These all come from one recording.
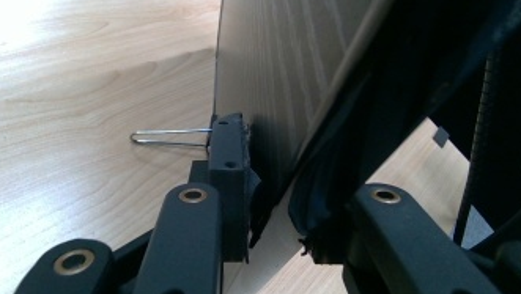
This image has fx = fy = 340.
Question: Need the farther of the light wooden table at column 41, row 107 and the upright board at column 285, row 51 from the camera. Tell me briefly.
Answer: The light wooden table is farther.

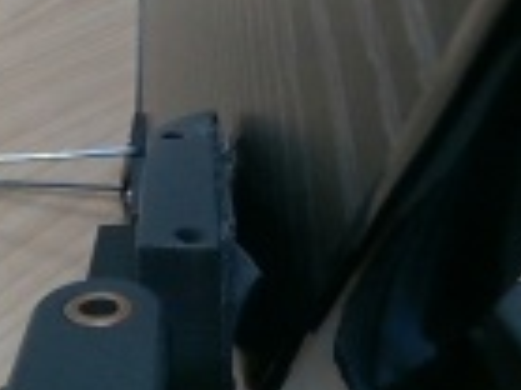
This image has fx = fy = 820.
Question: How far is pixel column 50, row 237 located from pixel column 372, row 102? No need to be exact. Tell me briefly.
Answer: The distance is about 249 mm.

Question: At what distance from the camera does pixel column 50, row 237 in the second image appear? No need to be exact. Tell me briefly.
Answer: 298 mm or so.

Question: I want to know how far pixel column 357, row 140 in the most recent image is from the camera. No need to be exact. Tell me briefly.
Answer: Its depth is about 68 mm.

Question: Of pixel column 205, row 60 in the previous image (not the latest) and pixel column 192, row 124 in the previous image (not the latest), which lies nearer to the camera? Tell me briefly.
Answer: It looks like pixel column 192, row 124 in the previous image (not the latest) is nearer.

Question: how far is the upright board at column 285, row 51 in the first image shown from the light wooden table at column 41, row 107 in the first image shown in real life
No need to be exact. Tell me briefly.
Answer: Approximately 258 mm.

